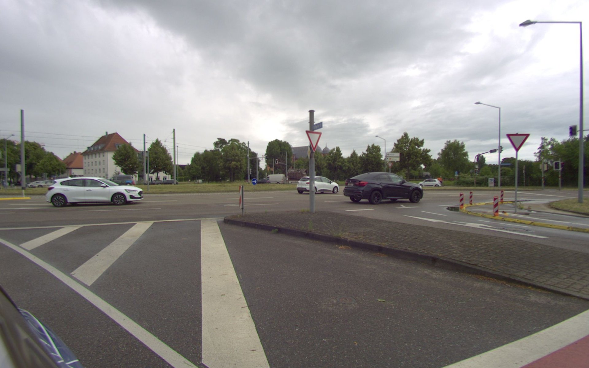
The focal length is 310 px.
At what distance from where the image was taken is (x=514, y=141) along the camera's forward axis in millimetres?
12578

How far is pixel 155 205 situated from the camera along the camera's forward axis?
16284mm

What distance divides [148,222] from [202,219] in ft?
5.57

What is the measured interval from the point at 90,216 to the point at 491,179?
59318mm

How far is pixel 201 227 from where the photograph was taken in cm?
901

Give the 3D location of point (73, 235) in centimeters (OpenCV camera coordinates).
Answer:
(-561, 133, 792)

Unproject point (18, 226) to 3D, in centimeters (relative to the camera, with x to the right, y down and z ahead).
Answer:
(-855, 133, 963)

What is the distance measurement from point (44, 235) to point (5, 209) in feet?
33.5

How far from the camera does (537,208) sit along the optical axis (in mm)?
14038

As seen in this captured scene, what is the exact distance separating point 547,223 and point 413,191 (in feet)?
27.3

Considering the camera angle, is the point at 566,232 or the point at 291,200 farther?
the point at 291,200

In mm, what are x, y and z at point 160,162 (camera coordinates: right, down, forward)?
(-33470, -5031, 79056)

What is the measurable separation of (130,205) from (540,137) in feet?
204

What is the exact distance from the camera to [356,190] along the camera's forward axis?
1571cm

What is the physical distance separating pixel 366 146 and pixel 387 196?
2123 inches

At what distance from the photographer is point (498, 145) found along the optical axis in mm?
36517

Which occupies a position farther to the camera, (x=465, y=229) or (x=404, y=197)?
(x=404, y=197)

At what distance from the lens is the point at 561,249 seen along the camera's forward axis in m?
5.12

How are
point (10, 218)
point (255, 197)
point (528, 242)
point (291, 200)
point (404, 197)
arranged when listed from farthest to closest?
1. point (255, 197)
2. point (291, 200)
3. point (404, 197)
4. point (10, 218)
5. point (528, 242)

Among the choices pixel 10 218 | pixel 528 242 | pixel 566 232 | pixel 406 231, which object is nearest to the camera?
pixel 528 242

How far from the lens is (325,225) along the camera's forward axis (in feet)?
25.4

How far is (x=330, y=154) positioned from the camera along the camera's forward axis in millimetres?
76986

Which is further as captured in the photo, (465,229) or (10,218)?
(10,218)
